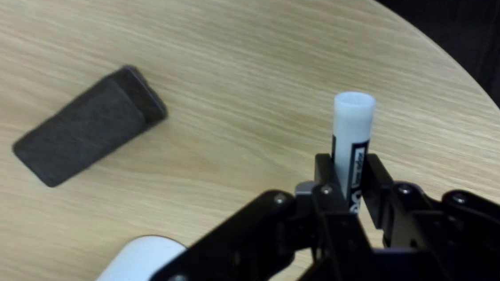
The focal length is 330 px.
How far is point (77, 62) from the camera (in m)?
0.264
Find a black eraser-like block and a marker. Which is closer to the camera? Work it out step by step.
Black eraser-like block: at (117, 110), depth ≈ 24.5 cm
Marker: at (353, 103), depth ≈ 14.4 cm
Depths: 14.4 < 24.5
Closer to the camera: marker
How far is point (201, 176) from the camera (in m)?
0.292
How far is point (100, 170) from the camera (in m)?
0.304
